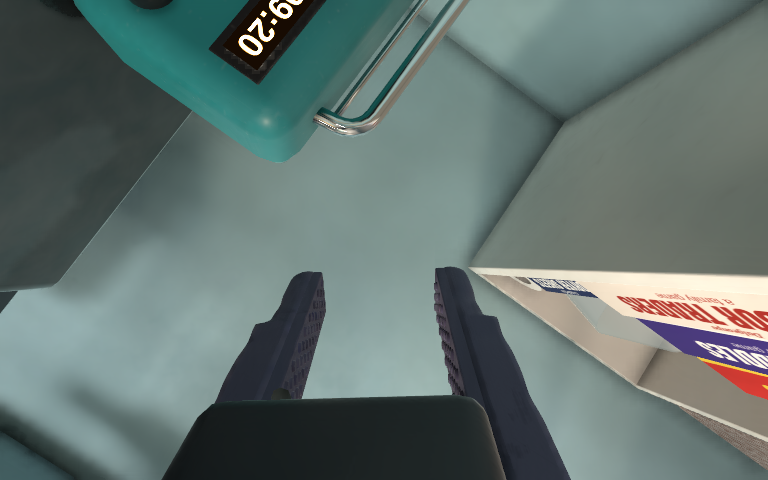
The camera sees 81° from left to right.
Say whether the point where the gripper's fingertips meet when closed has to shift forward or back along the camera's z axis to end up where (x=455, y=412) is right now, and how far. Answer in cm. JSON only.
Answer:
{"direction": "back", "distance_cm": 12.2}

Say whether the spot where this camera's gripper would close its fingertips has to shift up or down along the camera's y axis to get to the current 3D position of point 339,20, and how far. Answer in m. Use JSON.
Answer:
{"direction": "up", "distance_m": 0.141}

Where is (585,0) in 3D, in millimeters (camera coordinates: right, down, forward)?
(251, -298, 558)

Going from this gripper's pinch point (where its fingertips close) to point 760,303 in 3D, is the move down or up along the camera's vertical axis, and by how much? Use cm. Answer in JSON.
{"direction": "down", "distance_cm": 2.2}

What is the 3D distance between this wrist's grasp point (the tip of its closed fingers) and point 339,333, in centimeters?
60.3

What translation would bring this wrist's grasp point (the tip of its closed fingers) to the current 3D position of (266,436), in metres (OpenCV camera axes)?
(-0.010, 0.000, -0.124)

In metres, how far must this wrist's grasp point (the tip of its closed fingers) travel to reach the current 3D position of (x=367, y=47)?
0.188

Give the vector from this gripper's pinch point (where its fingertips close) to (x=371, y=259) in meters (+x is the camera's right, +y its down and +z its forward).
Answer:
(-0.020, 0.015, 0.594)

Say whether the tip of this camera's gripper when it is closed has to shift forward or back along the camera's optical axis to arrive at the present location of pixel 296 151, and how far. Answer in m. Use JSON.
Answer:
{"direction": "forward", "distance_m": 0.132}

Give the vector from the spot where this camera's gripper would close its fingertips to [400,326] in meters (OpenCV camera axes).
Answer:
(0.030, 0.128, 0.594)

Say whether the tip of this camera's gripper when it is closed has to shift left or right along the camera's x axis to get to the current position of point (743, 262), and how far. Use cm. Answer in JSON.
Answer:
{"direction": "right", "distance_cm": 20.9}

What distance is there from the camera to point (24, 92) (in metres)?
0.278

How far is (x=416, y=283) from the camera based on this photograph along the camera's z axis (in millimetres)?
768

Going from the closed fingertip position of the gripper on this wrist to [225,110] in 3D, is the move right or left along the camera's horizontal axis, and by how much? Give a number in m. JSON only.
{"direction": "left", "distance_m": 0.085}

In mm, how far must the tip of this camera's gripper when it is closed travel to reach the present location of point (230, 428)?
124

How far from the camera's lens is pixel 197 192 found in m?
0.736

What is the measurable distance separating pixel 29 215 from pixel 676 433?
0.996 m

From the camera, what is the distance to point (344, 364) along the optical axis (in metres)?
0.748

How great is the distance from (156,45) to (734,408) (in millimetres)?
766

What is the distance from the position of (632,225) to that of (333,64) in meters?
0.292
